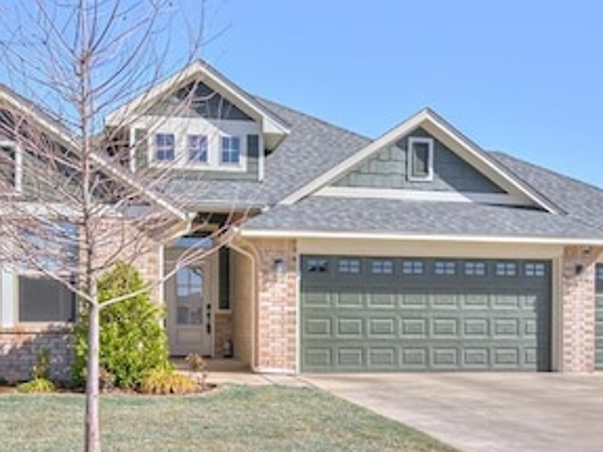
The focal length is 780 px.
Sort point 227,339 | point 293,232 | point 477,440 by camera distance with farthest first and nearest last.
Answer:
1. point 227,339
2. point 293,232
3. point 477,440

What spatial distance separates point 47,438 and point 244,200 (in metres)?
9.37

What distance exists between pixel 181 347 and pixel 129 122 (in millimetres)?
12153

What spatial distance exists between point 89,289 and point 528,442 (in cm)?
551

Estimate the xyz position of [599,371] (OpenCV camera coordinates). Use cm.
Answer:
(658, 323, 1779)

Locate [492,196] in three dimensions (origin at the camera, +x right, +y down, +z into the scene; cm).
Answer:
(433, -66, 1823)

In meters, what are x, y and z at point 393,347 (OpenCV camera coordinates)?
(1.88, 2.51, 16.18)

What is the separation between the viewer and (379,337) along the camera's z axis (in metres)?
16.1

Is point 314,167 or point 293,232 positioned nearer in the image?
point 293,232

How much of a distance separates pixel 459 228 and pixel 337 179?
2.85 m

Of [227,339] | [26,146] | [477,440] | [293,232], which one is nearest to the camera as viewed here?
[26,146]

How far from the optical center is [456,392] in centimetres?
1324

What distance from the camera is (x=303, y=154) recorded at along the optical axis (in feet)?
65.6

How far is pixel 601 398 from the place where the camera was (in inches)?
515

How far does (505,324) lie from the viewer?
16930mm

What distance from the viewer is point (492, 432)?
31.5ft

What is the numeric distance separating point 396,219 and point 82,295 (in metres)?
11.2

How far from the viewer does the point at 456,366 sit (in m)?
16.5

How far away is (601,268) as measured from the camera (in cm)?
1817

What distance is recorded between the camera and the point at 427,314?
53.8 ft

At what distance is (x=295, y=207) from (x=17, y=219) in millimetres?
10368

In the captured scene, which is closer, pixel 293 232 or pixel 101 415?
pixel 101 415
